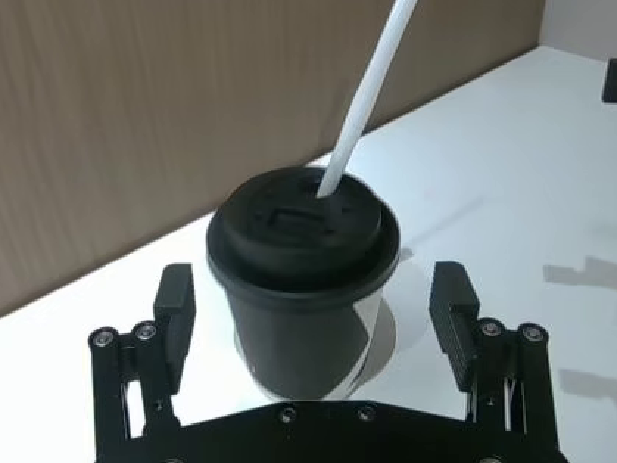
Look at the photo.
Is the breadth of the cup smaller than 3 centimeters? Reply YES or NO.
Answer:
NO.
depth of the cup
(in centimeters) Roughly is fine. Just the number.
Answer:
24
